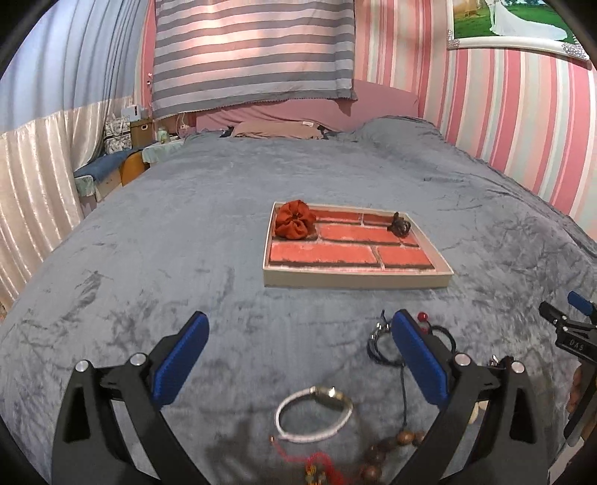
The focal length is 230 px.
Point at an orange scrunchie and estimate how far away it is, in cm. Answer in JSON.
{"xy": [295, 224], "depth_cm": 44.7}
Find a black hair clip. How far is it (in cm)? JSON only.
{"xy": [399, 225], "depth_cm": 48.9}
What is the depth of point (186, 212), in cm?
52.2
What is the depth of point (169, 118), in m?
1.612
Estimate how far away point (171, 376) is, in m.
0.065
